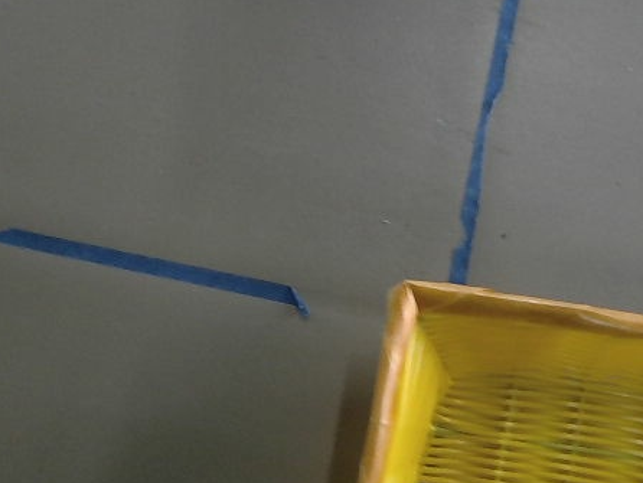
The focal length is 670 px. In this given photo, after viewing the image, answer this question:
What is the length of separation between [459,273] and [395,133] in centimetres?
9.0

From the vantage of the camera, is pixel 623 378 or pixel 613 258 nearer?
pixel 623 378

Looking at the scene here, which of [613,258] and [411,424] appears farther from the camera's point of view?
[613,258]

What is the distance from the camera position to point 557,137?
0.38 meters

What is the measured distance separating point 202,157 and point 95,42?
4.03 inches

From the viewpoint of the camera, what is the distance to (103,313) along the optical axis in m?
0.38

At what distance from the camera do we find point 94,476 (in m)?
0.37

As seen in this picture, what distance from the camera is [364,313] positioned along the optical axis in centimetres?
37.3

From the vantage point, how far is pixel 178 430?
0.37 m

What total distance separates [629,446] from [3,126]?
39.5cm

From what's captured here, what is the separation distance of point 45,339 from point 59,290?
2.8 cm

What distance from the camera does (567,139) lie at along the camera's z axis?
383 millimetres

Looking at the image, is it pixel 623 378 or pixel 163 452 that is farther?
pixel 163 452

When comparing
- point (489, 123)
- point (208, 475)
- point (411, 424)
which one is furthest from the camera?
point (489, 123)

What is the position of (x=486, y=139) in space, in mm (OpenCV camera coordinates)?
(97, -60, 386)

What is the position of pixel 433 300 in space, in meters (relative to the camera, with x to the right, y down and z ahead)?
(0.051, 0.027, 0.303)

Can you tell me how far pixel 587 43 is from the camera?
393 mm

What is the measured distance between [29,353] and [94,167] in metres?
0.11

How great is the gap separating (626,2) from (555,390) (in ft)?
0.79

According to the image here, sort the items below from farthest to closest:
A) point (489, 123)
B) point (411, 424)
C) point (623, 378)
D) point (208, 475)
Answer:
1. point (489, 123)
2. point (208, 475)
3. point (623, 378)
4. point (411, 424)

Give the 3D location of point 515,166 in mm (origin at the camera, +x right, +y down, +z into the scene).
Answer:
(113, -44, 383)

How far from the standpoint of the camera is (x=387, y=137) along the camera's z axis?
1.281 feet

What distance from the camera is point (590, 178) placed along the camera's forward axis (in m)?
0.38
